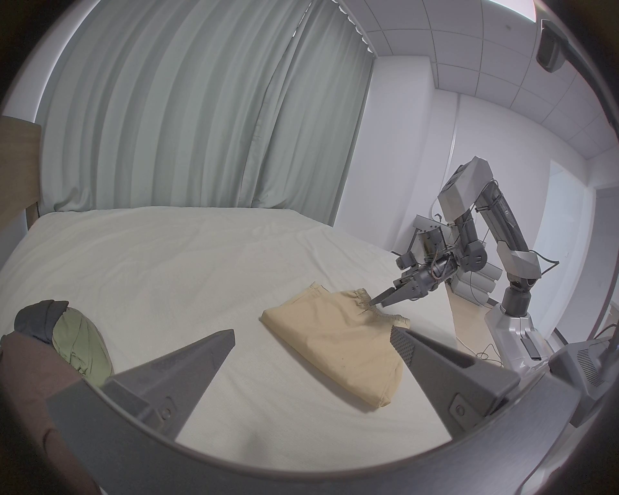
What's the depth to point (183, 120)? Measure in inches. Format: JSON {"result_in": 26}
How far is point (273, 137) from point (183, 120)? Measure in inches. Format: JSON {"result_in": 27}
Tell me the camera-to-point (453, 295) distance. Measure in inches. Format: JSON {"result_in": 73}
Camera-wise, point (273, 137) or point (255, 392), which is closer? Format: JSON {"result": "point (255, 392)"}
